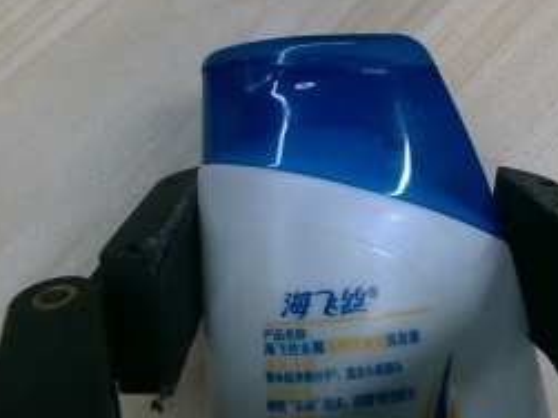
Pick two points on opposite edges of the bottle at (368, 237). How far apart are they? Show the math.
True size ≈ 4.4 cm
Opposite edges: (205, 246), (498, 231)
Apparent size = √((498 - 205)² + (246 - 231)²) = 293 px
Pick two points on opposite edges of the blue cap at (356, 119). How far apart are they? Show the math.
True size ≈ 2.2 cm
Opposite edges: (342, 180), (377, 35)
Apparent size = √((377 - 342)² + (180 - 35)²) = 149 px
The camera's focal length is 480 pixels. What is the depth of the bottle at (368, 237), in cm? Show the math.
Distance from the camera = focal length · true size / apparent size = 480 · 4.4 / 293 = 7.2 cm
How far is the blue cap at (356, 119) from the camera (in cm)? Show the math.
Distance from the camera = focal length · true size / apparent size = 480 · 2.2 / 149 = 7.1 cm
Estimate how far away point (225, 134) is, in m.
0.072
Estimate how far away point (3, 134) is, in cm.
11.2
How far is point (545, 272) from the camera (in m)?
0.076
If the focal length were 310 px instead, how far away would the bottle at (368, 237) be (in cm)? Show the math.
Distance from the camera = focal length · true size / apparent size = 310 · 4.4 / 293 = 4.7 cm
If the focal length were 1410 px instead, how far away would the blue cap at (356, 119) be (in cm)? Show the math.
Distance from the camera = focal length · true size / apparent size = 1410 · 2.2 / 149 = 20.8 cm
